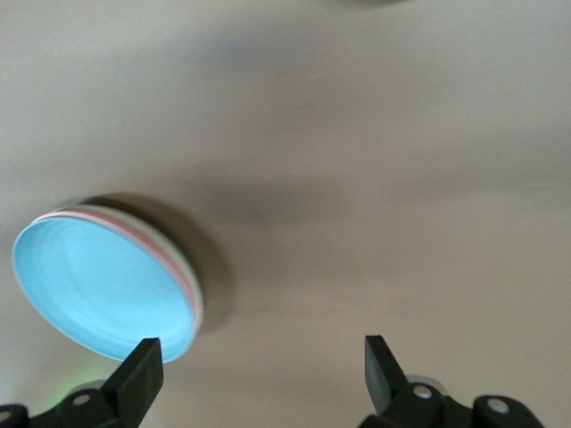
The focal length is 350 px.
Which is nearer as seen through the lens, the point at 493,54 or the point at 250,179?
the point at 493,54

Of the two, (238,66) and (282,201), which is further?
(282,201)

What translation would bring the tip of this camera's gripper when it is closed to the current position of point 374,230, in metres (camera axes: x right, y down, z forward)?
(0.083, -0.047, 0.126)

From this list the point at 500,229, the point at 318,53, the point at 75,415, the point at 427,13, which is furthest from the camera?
the point at 500,229

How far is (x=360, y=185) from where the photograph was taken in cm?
27.3

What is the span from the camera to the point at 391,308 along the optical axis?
12.89 inches

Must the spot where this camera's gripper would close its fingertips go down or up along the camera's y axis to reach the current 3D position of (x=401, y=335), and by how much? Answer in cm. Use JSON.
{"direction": "down", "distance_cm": 6.0}

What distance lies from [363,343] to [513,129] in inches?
9.61

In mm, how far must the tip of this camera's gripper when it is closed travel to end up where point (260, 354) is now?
269

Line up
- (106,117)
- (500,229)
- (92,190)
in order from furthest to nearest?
(92,190)
(106,117)
(500,229)

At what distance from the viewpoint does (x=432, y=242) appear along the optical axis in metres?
0.283

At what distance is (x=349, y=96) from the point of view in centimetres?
24.2

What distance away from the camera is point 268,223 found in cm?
31.2

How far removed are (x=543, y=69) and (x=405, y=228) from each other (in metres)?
0.138

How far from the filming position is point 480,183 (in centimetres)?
25.0

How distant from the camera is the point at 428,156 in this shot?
0.817 ft

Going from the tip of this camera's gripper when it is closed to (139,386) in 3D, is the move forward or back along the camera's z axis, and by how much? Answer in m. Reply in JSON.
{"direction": "back", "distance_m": 0.038}

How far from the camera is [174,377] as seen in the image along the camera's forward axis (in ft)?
1.569

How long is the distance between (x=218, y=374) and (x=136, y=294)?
16.5 centimetres

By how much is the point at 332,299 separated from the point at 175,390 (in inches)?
12.20

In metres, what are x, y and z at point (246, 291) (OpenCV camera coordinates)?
(-0.043, 0.080, 0.363)

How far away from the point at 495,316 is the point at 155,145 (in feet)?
1.099

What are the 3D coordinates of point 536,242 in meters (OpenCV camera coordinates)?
(0.190, 0.020, 0.261)

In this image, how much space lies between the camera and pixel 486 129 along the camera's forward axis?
0.231 metres

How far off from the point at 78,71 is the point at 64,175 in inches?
4.35

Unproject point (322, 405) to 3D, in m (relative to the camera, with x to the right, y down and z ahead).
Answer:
(0.043, 0.238, 0.429)
